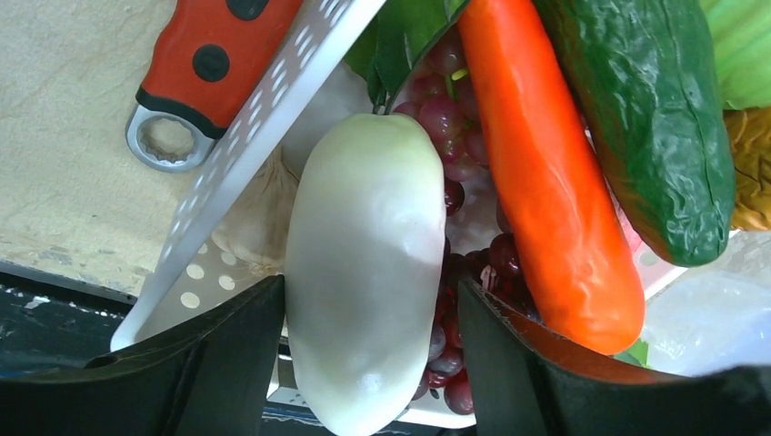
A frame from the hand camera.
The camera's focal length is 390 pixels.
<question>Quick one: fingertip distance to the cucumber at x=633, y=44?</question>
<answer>Roughly 111mm.</answer>
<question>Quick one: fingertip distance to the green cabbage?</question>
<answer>Roughly 143mm.</answer>
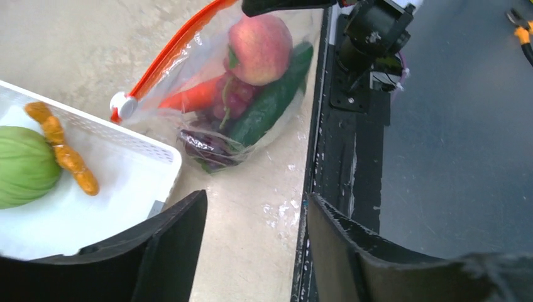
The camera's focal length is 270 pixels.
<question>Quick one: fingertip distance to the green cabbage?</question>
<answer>Roughly 316mm.</answer>
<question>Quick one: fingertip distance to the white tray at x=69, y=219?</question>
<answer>Roughly 348mm.</answer>
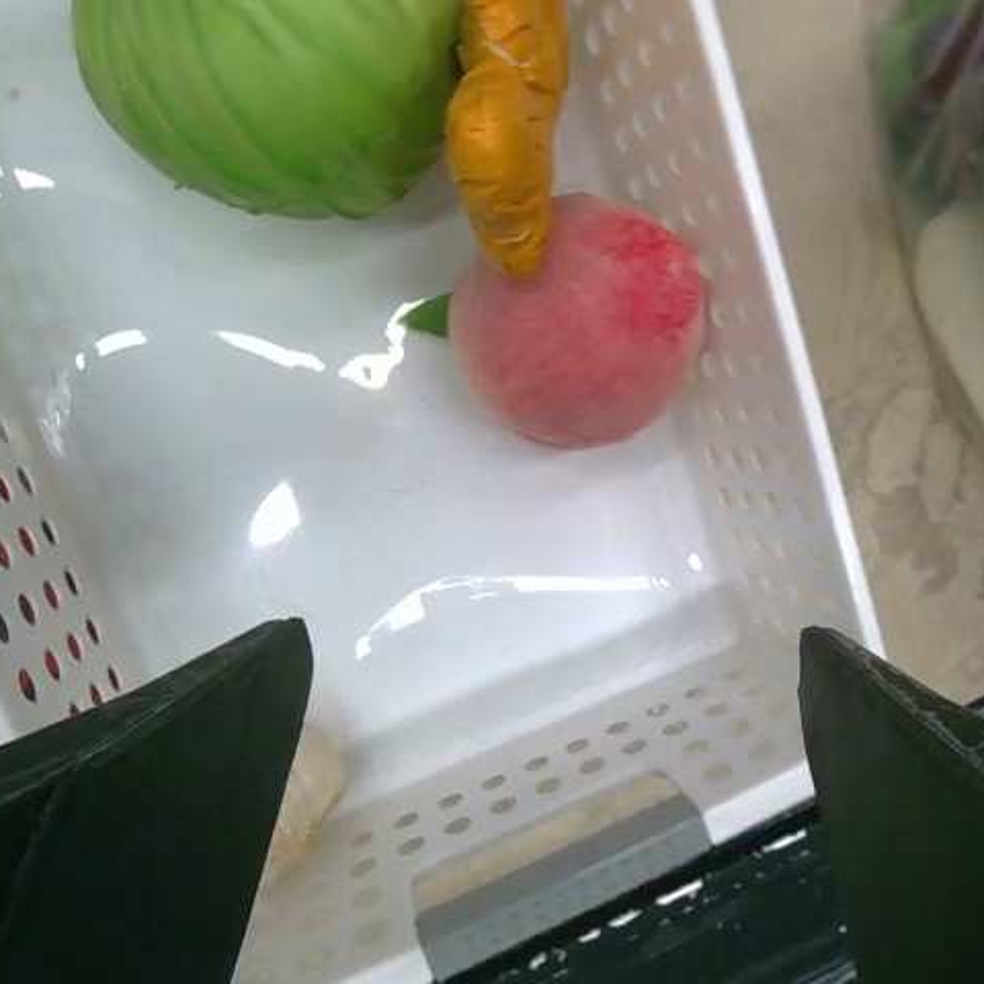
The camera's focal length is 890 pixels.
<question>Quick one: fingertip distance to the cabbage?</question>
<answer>Roughly 132mm.</answer>
